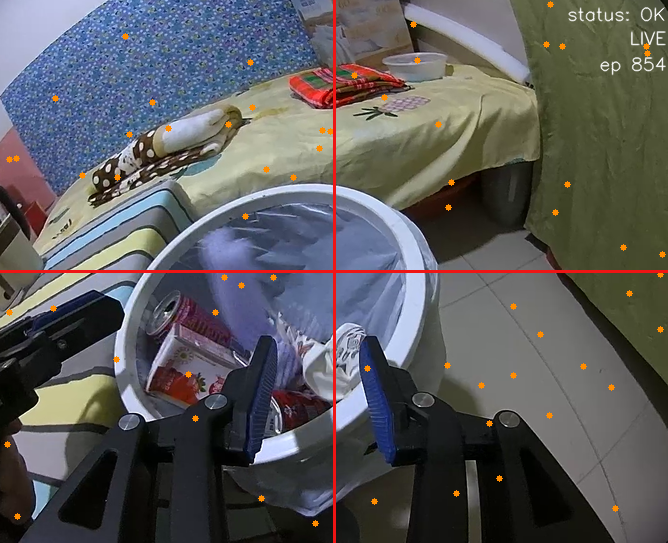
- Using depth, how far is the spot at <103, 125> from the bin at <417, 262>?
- Approximately 1632 mm.
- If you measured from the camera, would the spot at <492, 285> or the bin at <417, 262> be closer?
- The bin at <417, 262>, it seems.
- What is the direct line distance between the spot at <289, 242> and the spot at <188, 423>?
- I get 254 mm.
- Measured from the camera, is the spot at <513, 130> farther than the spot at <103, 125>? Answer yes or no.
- No
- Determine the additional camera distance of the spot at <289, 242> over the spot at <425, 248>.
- Just about 121 mm.
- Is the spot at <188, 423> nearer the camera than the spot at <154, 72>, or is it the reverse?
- Going with the spot at <188, 423>.
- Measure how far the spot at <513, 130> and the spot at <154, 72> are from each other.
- That's roughly 1463 mm.
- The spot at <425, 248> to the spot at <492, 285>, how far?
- Estimated: 678 mm.
